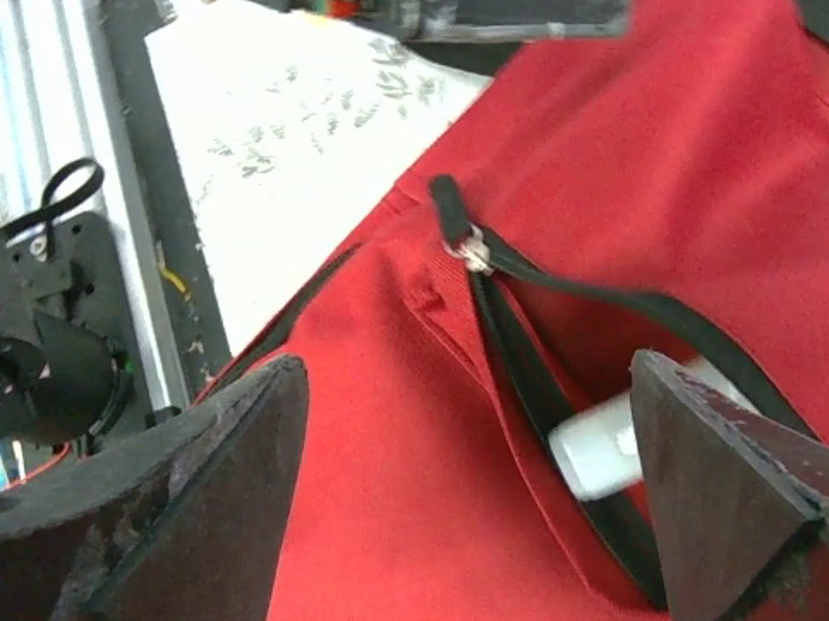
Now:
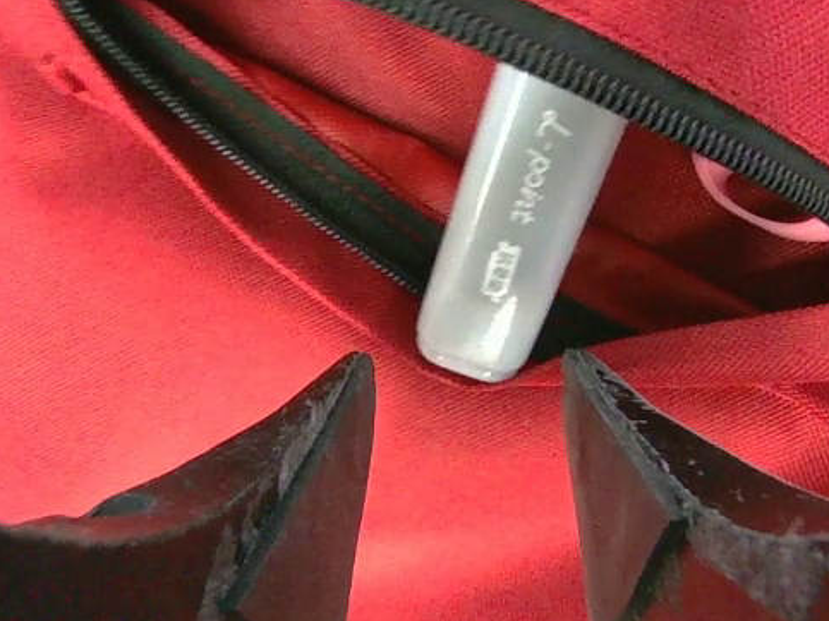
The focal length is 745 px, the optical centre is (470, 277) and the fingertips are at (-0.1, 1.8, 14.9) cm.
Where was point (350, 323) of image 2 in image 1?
[554, 535]
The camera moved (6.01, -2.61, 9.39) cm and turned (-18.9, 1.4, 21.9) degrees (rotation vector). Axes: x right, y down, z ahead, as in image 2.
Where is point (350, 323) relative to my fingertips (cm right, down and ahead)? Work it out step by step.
Same point in image 1: (554, 535)
Lens distortion: small
Corrected for the turn = (554, 535) rotated by (18.9, -1.4, -21.9) degrees = (573, 242)
Shift in x = 573 - 350 = 223 px
Pixels from centre = 573 - 470 = 103 px
Depth = (focal length · move right - pixels from centre · move ahead) / shift = (745 · 6.01 - 103 · 9.39) / 223 = (4477.45 - 967.17) / 223 = 3510.28 / 223 = 15.7 cm
Right of the camera = (x - centre x) · depth / focal length = (350 - 470) · 15.7 / 745 = -2.5 cm
Down from the camera = (y - centre y) · depth / focal length = (323 - 277) · 15.7 / 745 = 1.0 cm
Offset = (right, down, depth) - fingertips = (-2.5, 1.0, 15.7) - (-0.1, 1.8, 14.9) = (-2.4, -0.8, 0.8) cm
Between the fingers? maybe
